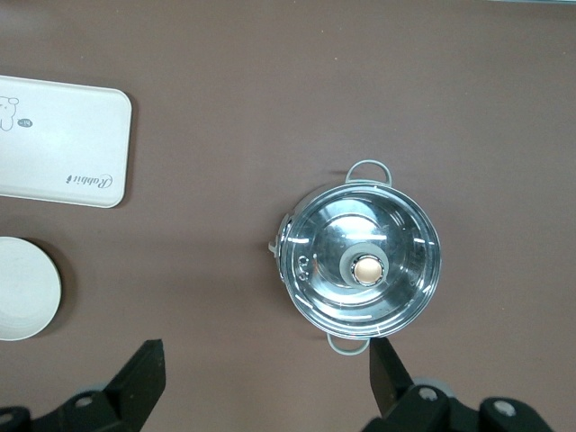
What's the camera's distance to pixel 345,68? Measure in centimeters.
64.0 centimeters

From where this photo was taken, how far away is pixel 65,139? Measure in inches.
25.6 inches

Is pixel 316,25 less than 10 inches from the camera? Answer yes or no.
no

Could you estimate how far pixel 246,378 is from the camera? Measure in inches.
26.8 inches

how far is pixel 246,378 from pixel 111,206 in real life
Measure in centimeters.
42.1 centimeters

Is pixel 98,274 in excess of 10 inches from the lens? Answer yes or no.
yes

